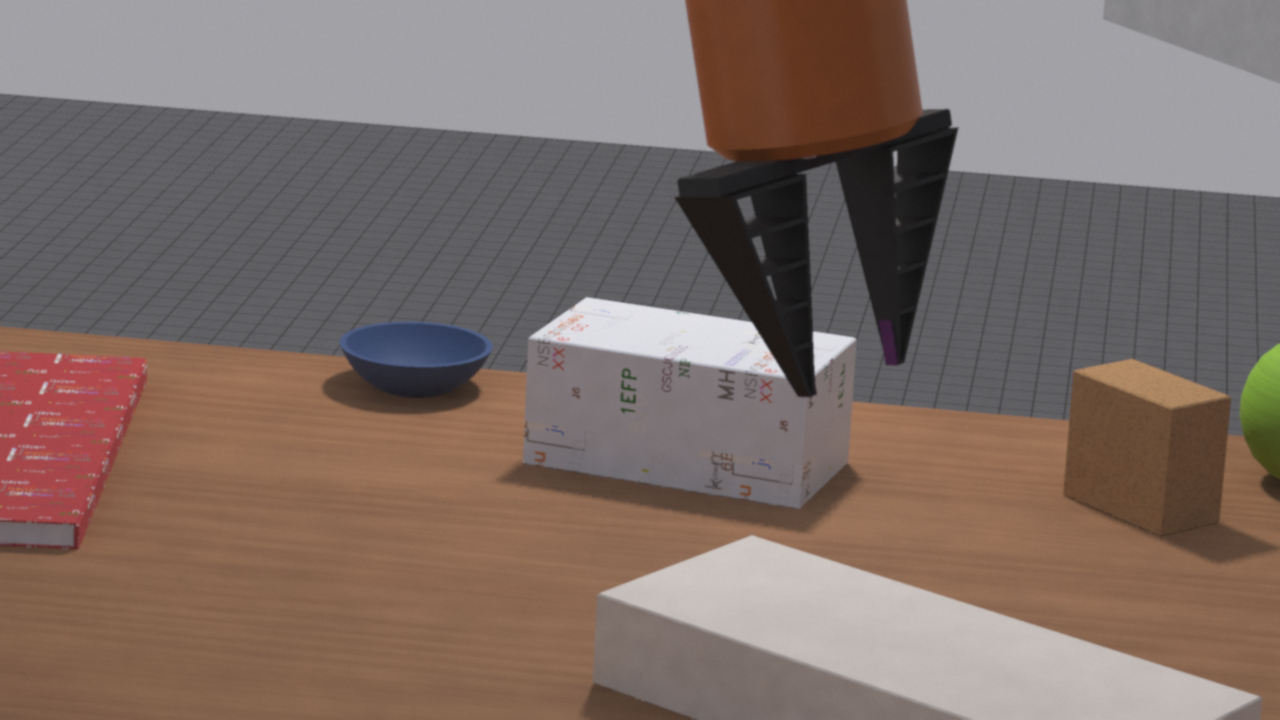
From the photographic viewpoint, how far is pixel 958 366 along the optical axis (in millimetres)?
5209

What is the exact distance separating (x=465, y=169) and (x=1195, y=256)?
110.9 cm

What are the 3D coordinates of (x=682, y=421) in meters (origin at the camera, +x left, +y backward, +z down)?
(-0.020, -1.870, 0.029)

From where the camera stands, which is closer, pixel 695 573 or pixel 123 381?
pixel 695 573

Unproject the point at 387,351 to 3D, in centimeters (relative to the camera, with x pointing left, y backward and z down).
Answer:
(12.8, -203.0, -0.4)

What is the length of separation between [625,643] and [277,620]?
0.16 meters

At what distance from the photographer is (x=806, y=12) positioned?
121.6 centimetres

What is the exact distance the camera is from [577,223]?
5.79 metres

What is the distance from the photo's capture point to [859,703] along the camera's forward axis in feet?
5.10

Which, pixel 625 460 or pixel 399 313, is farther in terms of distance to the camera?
pixel 399 313

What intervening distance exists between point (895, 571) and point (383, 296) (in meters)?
3.63

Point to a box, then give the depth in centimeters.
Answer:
[1147,446], 184.7 centimeters

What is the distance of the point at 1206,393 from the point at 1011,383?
3.30 meters

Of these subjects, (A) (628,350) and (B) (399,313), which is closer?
(A) (628,350)

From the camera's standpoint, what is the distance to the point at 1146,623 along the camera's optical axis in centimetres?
174.0

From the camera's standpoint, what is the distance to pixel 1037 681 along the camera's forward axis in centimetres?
156.1

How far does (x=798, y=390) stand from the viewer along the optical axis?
125.6 cm

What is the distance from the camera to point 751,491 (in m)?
1.87
